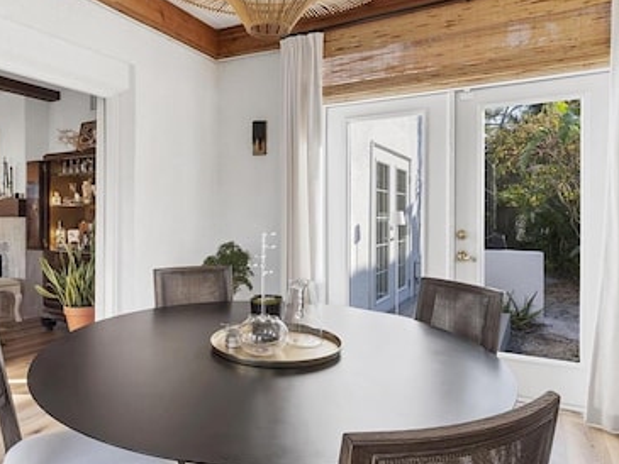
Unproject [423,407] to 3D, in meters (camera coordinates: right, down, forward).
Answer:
(0.25, 0.40, 1.24)

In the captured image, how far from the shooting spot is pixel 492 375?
58.3 inches

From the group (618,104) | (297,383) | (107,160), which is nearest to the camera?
(297,383)

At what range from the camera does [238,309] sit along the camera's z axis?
2.29 m

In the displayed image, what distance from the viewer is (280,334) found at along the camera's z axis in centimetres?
166

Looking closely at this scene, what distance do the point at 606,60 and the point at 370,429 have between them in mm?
2628

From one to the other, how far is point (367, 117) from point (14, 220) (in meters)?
4.22

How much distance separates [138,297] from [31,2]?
1894 millimetres

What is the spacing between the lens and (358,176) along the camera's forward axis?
148 inches

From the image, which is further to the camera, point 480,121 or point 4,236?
point 4,236

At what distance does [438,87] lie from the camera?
3259 millimetres

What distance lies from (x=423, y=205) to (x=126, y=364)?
2399 mm

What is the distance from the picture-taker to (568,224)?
3153 millimetres

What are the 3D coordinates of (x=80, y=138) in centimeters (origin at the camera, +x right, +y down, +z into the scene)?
(-234, -96, 494)

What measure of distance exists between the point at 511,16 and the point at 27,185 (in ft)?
15.7

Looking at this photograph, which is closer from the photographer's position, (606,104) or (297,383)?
(297,383)

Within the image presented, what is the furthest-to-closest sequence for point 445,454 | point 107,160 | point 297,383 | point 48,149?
point 48,149, point 107,160, point 297,383, point 445,454

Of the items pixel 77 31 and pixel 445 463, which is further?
pixel 77 31

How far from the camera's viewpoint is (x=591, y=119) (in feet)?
9.97

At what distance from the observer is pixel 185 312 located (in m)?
2.19

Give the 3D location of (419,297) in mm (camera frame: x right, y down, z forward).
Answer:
(467, 279, 2318)

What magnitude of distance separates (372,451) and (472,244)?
9.03 ft

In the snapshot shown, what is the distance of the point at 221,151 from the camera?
415 cm
